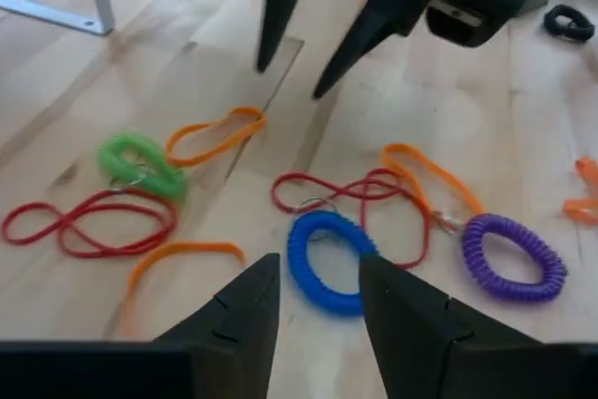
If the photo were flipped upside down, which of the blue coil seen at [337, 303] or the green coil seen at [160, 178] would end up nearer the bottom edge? The green coil
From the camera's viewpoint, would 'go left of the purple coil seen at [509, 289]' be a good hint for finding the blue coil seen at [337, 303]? Yes
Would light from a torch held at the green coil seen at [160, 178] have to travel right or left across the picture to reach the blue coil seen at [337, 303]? Right
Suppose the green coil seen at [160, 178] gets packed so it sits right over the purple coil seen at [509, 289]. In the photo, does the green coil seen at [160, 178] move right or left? Right
